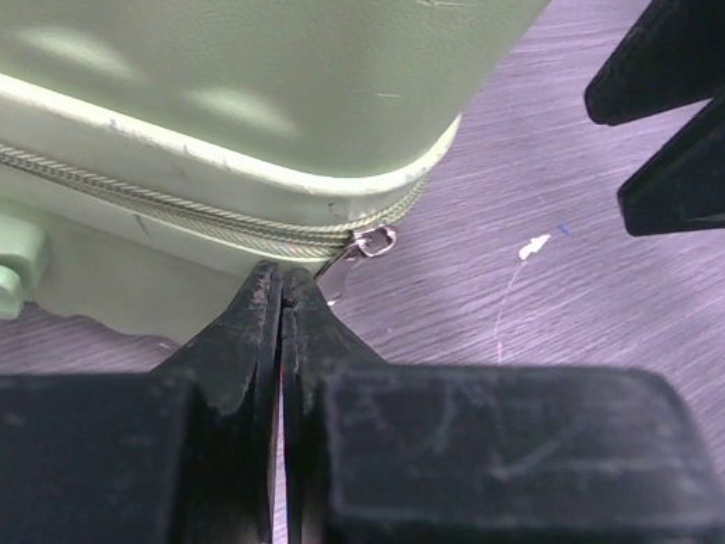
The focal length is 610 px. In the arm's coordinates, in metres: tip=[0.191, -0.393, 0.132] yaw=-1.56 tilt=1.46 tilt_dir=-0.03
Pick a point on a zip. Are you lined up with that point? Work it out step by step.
Zip: pixel (292, 241)
Going straight down, the gripper lands at: (279, 283)
Error right in the image: about -0.003 m
Error up in the image: about 0.002 m
Image right, in the arm's axes = (cos(yaw), sin(yaw)) = (cos(-1.56), sin(-1.56)) = (0.011, -1.000)
Image up, in the arm's axes = (-sin(yaw), cos(yaw)) = (1.000, 0.011)
Move = error right * image right + error up * image up = -0.003 * (0.011, -1.000) + 0.002 * (1.000, 0.011) = (0.002, 0.003) m
New position = tip + move = (0.191, -0.393) + (0.002, 0.003) = (0.193, -0.390) m
Length of the move = sqrt(0.002^2 + 0.003^2) = 0.004 m
Lined up (within 0.02 m)? 0.004 < 0.02, so yes
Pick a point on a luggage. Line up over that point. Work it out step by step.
Luggage: pixel (77, 89)
Going straight down, the gripper lands at: (279, 283)
Error right in the image: about -0.053 m
Error up in the image: about 0.016 m
Image right, in the arm's axes = (cos(yaw), sin(yaw)) = (cos(-1.56), sin(-1.56)) = (0.011, -1.000)
Image up, in the arm's axes = (-sin(yaw), cos(yaw)) = (1.000, 0.011)
Move = error right * image right + error up * image up = -0.053 * (0.011, -1.000) + 0.016 * (1.000, 0.011) = (0.015, 0.053) m
New position = tip + move = (0.191, -0.393) + (0.015, 0.053) = (0.206, -0.340) m
Length of the move = sqrt(0.015^2 + 0.053^2) = 0.055 m
Already lined up (within 0.02 m)? 0.055 >= 0.02, so no
